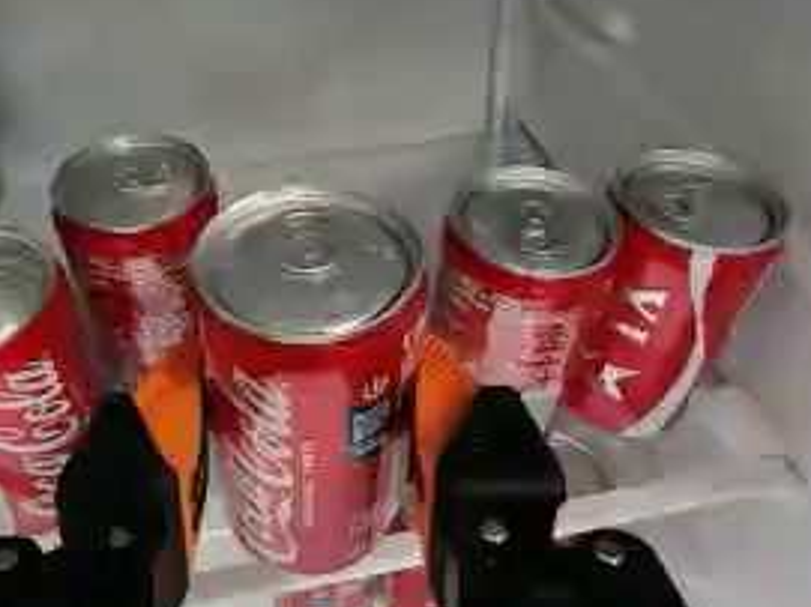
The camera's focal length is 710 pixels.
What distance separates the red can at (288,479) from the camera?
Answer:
Around 17.7cm.
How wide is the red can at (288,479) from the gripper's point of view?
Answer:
Roughly 4.6cm.
